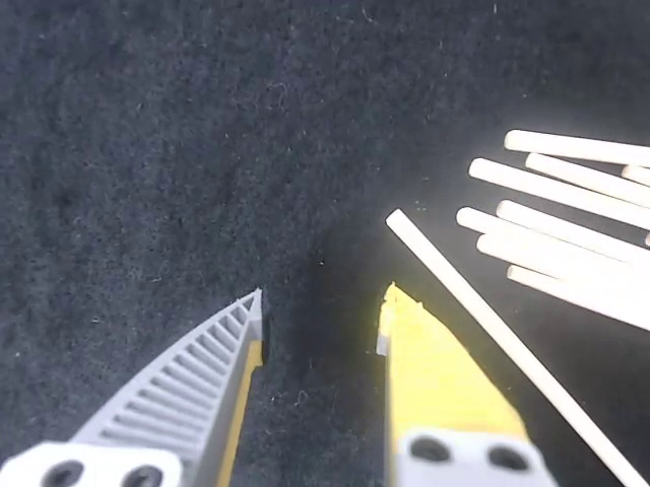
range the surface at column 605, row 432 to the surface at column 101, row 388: 15.5 centimetres
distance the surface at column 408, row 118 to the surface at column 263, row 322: 7.3 centimetres
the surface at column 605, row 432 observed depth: 14.1 centimetres
